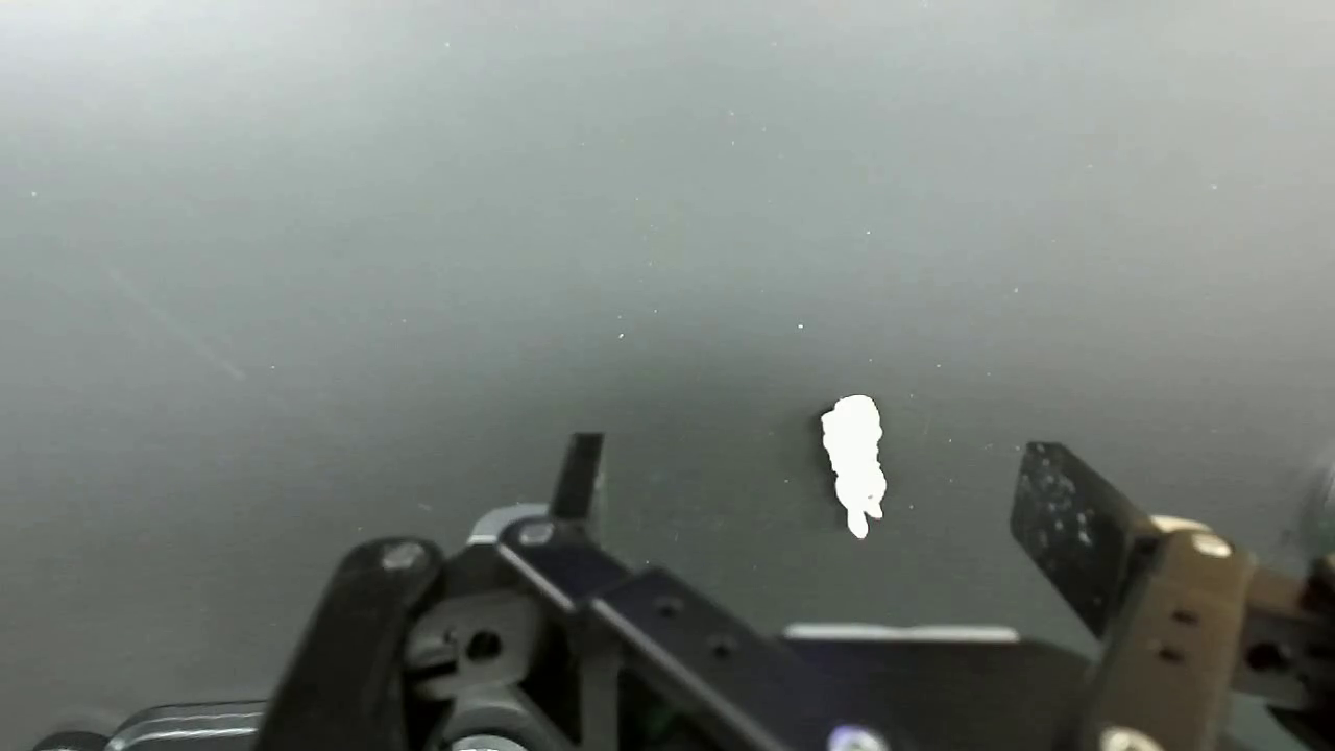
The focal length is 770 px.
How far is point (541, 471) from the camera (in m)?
0.547
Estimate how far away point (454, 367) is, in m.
0.521
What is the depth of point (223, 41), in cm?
45.2
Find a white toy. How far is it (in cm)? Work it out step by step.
Pixel: (856, 459)
Endpoints: (850, 396), (859, 537)
Apparent size = sqrt((859 - 850)^2 + (537 - 396)^2) = 141 px
True size: about 10.1 cm
Depth = focal length * true size / apparent size = 770 * 10.1 / 141 = 55.2 cm
